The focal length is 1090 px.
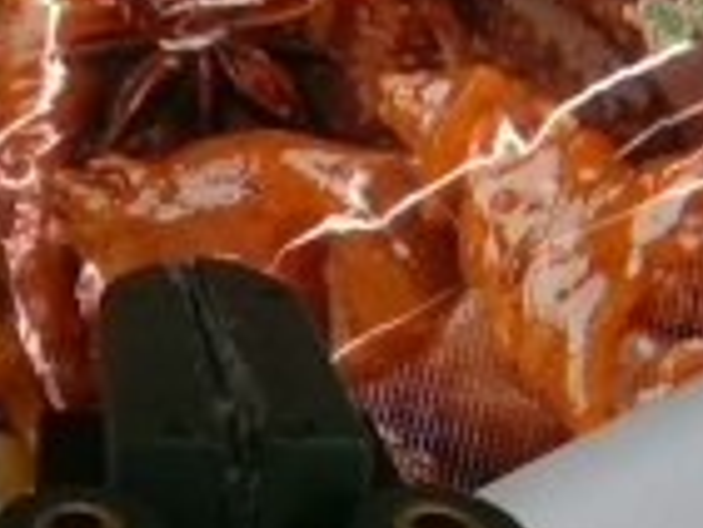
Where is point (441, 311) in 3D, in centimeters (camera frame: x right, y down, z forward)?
(0.9, 0.5, 12.1)

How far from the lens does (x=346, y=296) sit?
11.8cm

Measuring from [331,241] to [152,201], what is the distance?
20 millimetres

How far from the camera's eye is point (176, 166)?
0.12 m

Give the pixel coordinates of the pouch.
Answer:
[431, 62]

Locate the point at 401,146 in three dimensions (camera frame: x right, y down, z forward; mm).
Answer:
(5, -13, 125)

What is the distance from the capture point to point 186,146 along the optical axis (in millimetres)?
120

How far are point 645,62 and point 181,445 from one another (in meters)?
0.09

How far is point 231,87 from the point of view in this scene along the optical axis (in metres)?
0.12

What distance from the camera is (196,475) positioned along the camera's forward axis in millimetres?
73

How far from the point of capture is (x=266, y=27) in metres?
0.13

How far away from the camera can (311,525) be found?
0.247 ft

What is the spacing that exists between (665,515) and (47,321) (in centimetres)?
7.0

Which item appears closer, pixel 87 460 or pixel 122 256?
pixel 87 460

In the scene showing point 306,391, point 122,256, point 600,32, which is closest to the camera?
point 306,391

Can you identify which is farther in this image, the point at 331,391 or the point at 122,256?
the point at 122,256

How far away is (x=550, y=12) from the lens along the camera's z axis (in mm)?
136
